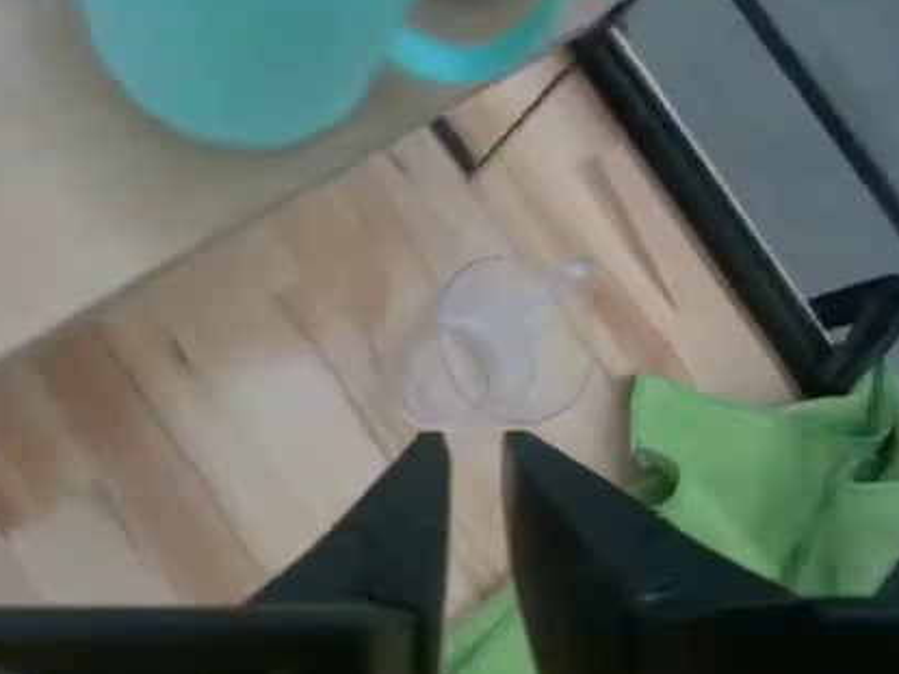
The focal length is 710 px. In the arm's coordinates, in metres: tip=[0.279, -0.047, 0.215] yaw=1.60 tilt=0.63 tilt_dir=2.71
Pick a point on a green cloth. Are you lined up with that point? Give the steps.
Green cloth: pixel (793, 462)
Going straight down, the gripper lands at: (273, 469)
Error right in the picture ≈ 0.289 m
Error up in the picture ≈ 0.005 m
Picture right, in the arm's axes = (cos(yaw), sin(yaw)) = (cos(1.60), sin(1.60)) = (-0.029, 1.000)
Picture up, in the arm's axes = (-sin(yaw), cos(yaw)) = (-1.000, -0.029)
Move = error right * picture right + error up * picture up = 0.289 * (-0.029, 1.000) + 0.005 * (-1.000, -0.029) = (-0.013, 0.289) m
Goal = tip + move = (0.279, -0.047) + (-0.013, 0.289) = (0.266, 0.242) m
Distance to move = sqrt((-0.013)^2 + 0.289^2) = 0.289 m
Lined up (within 0.02 m)? 0.289 >= 0.02, so no
